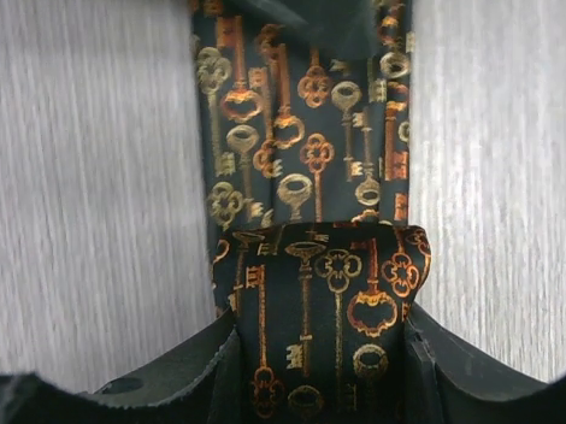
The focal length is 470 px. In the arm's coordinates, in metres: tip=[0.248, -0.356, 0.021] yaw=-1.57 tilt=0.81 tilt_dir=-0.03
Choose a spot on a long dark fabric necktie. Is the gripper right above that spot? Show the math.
Long dark fabric necktie: pixel (320, 363)
Spot straight below the gripper: (328, 296)
Error right in the image ≈ -0.003 m
Error up in the image ≈ -0.006 m
Image right, in the arm's axes = (cos(yaw), sin(yaw)) = (cos(-1.57), sin(-1.57)) = (0.001, -1.000)
Image up, in the arm's axes = (-sin(yaw), cos(yaw)) = (1.000, 0.001)
Move = error right · image right + error up · image up = -0.003 · (0.001, -1.000) + (-0.006) · (1.000, 0.001) = (-0.006, 0.003) m
Target = tip + move = (0.248, -0.356) + (-0.006, 0.003) = (0.242, -0.353) m
Distance to move = √((-0.006)² + 0.003²) = 0.007 m
Lined up (within 0.02 m)? 0.007 < 0.02, so yes
